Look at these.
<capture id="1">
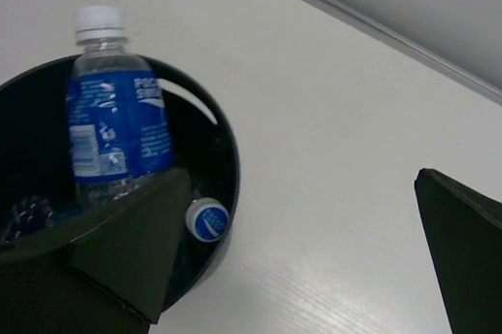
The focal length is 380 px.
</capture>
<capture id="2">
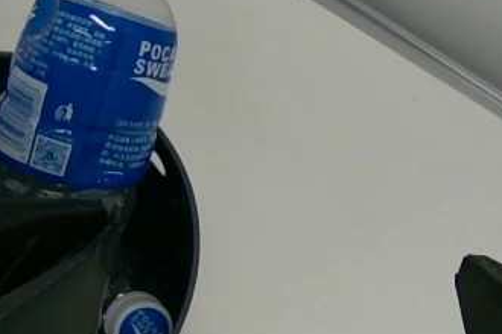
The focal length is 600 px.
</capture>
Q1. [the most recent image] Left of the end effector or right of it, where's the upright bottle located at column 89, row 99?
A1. Left.

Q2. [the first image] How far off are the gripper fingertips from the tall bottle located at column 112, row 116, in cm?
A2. 15.3cm.

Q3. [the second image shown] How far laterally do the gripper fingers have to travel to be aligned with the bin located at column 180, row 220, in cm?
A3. Left by 4.8cm.

